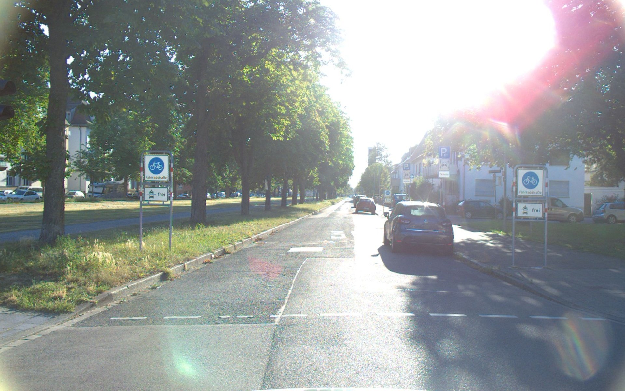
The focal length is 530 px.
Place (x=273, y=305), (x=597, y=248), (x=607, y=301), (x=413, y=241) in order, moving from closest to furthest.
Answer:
(x=273, y=305) → (x=607, y=301) → (x=413, y=241) → (x=597, y=248)

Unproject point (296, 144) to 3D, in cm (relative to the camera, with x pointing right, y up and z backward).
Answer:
(-157, 344, -3962)

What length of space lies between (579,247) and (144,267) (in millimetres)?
13101

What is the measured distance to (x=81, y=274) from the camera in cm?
922

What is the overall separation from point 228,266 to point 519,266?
23.1ft

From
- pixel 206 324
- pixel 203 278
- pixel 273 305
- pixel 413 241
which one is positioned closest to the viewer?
pixel 206 324

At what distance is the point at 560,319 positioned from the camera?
7283mm

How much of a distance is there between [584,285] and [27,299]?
9.52 metres

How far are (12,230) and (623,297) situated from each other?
68.0 ft

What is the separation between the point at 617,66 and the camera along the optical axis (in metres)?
14.8

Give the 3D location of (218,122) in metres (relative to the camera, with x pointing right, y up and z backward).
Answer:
(-4.13, 2.76, -21.91)

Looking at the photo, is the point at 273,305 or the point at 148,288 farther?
the point at 148,288

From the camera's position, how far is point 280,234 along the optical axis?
81.8ft

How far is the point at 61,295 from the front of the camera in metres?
7.93

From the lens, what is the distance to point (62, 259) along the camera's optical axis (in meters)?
10.9

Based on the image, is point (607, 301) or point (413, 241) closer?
point (607, 301)

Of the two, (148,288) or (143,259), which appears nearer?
(148,288)

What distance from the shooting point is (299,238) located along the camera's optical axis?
21860 mm

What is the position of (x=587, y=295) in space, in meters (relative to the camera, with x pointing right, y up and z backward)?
(4.59, -1.68, -8.95)

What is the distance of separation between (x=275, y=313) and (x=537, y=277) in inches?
247

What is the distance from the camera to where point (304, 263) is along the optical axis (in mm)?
13280

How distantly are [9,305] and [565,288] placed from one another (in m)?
9.11

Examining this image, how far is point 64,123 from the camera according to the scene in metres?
12.1
